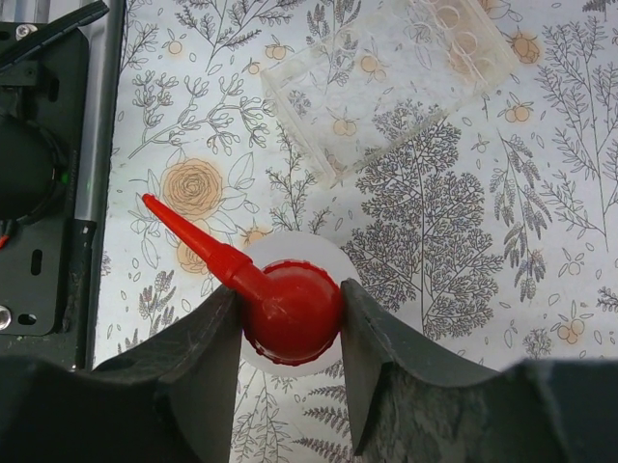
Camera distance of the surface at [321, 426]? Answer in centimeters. 25.6 cm
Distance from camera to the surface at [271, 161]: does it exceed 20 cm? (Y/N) Y
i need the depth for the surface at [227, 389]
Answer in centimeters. 10.5 cm
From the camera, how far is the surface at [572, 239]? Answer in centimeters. 27.4 cm
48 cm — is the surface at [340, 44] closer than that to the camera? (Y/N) Y
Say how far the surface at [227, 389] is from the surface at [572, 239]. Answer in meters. 0.257 m
